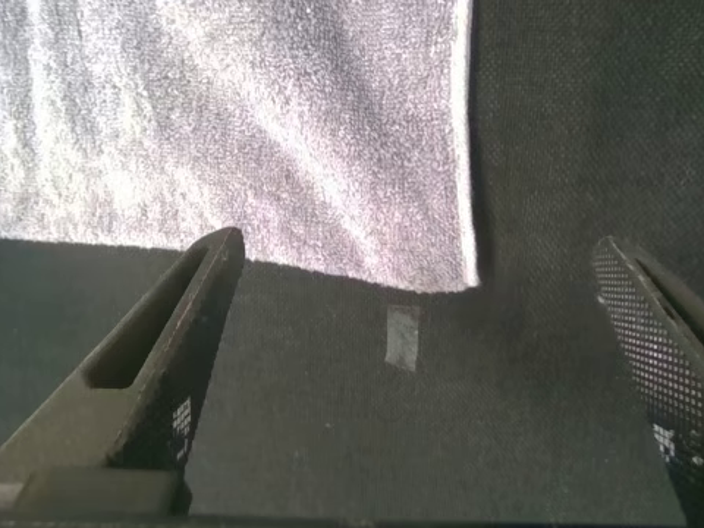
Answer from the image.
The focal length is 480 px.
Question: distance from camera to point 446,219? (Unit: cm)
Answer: 18.2 centimetres

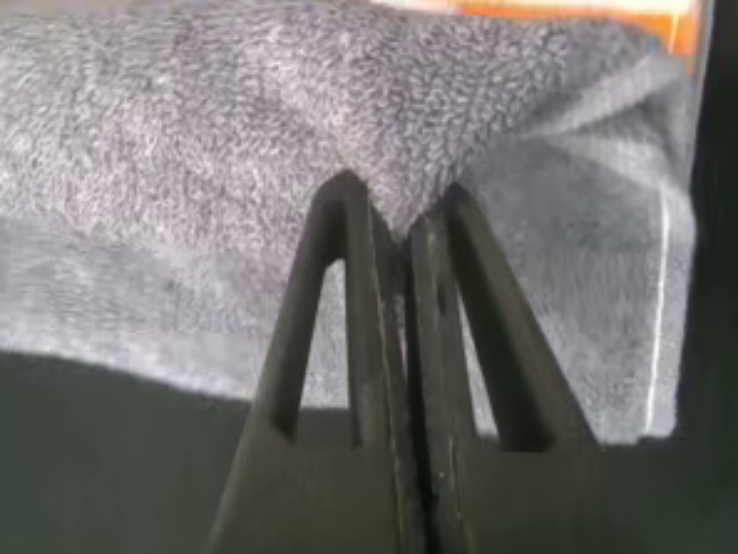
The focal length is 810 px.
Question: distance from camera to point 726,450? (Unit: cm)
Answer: 21.4 centimetres

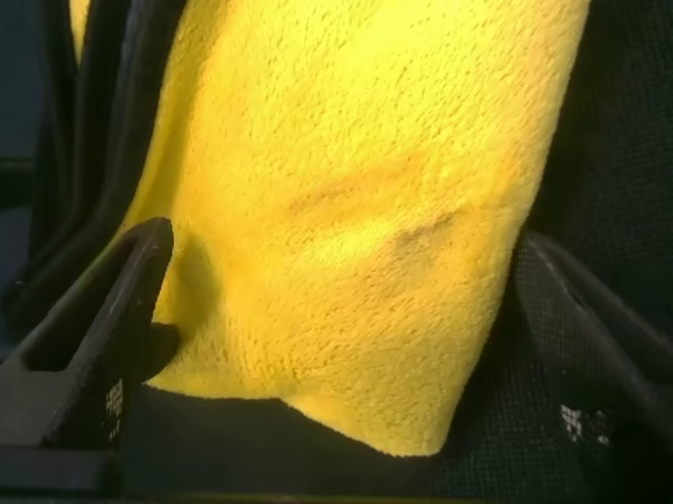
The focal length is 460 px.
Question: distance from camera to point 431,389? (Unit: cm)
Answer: 12.4 centimetres

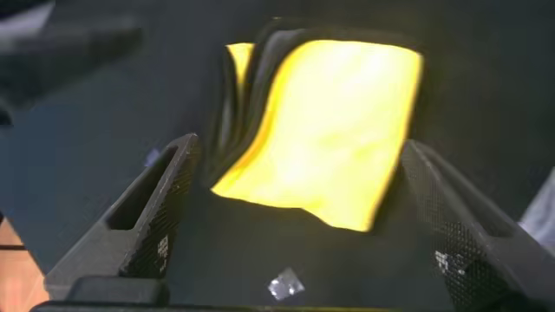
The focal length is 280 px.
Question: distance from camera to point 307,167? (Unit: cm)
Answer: 23.8 centimetres

